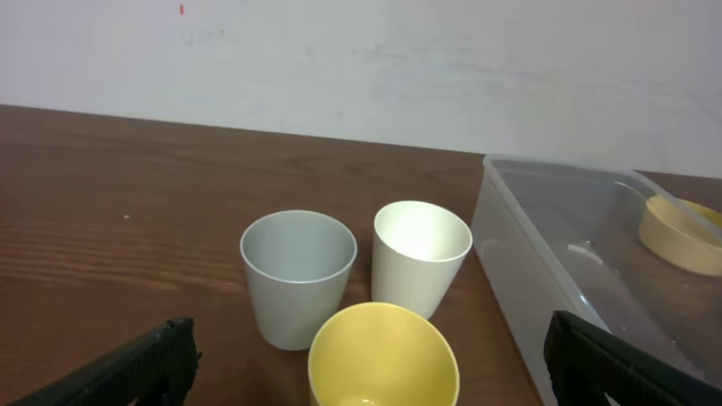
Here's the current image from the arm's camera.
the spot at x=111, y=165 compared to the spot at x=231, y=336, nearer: The spot at x=231, y=336
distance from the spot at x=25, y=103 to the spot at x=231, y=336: 56.1 cm
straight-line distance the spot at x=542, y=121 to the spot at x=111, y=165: 62.9 cm
